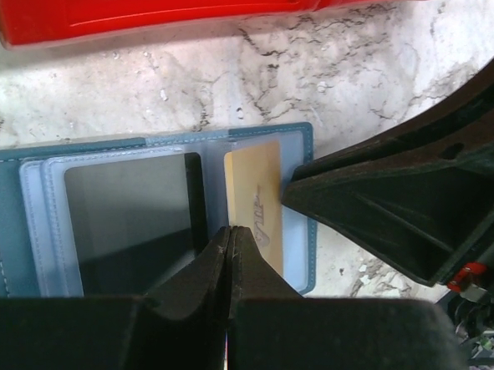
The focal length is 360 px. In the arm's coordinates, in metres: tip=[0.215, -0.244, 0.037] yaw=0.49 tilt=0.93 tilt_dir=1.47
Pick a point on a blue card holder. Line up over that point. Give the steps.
Blue card holder: at (13, 179)
Spot straight below the gripper: (203, 223)
Error right in the image ≈ -0.073 m
Error up in the image ≈ 0.025 m
Image right, in the arm's axes = (cos(yaw), sin(yaw)) = (cos(0.49), sin(0.49)) = (0.882, 0.471)
Image up, in the arm's axes = (-sin(yaw), cos(yaw)) = (-0.471, 0.882)
Move = error right · image right + error up · image up = -0.073 · (0.882, 0.471) + 0.025 · (-0.471, 0.882) = (-0.076, -0.012) m
New position = tip + move = (0.215, -0.244) + (-0.076, -0.012) = (0.139, -0.256) m
Distance to move = √((-0.076)² + (-0.012)²) = 0.077 m
Lined up before the move (within 0.02 m)? 0.077 ≥ 0.02, so no
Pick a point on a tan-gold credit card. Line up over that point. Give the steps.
Tan-gold credit card: at (252, 163)
Spot straight below the gripper: (203, 223)
Error right in the image ≈ 0.020 m
Error up in the image ≈ 0.028 m
Image right, in the arm's axes = (cos(yaw), sin(yaw)) = (cos(0.49), sin(0.49)) = (0.882, 0.471)
Image up, in the arm's axes = (-sin(yaw), cos(yaw)) = (-0.471, 0.882)
Move = error right · image right + error up · image up = 0.020 · (0.882, 0.471) + 0.028 · (-0.471, 0.882) = (0.004, 0.034) m
New position = tip + move = (0.215, -0.244) + (0.004, 0.034) = (0.219, -0.210) m
Distance to move = √(0.004² + 0.034²) = 0.034 m
Lined up before the move (within 0.02 m)? 0.034 ≥ 0.02, so no
